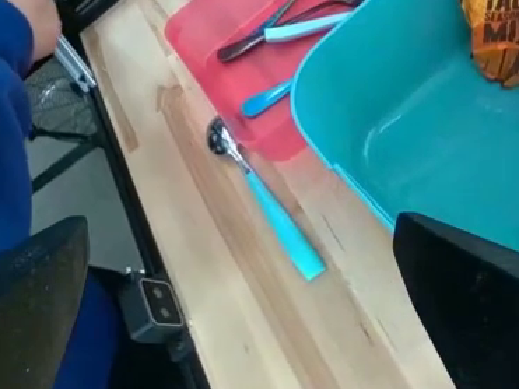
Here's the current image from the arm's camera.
### Check: the teal bin seen at x=463, y=139 lies to the left of the end effector? Reply YES or NO.
NO

### Is the gripper pointing at the pink tray seen at x=246, y=17 tightly enough, meaning within 3 centimeters? Reply YES or NO.
NO

### Horizontal and vertical move so the jaws point at the taco mix packet seen at x=504, y=9?
Depth aside, aligning with the taco mix packet seen at x=504, y=9 needs a move of 18.7 centimeters right and 4.6 centimeters up.

### does the teal-handled spoon seen at x=270, y=210 fall within 50 centimeters of gripper tips
Reply YES or NO.
YES

### how far do I still have to push forward to be even with the taco mix packet seen at x=504, y=9
Moving straight along its axis, the tool tip reaches the level of the taco mix packet seen at x=504, y=9 after 22.4 centimeters.

### Distance the end effector must still advance to come level with the teal bin seen at x=463, y=139?
Along the tool axis, the teal bin seen at x=463, y=139 sits beyond the tool tip by 23.7 centimeters.

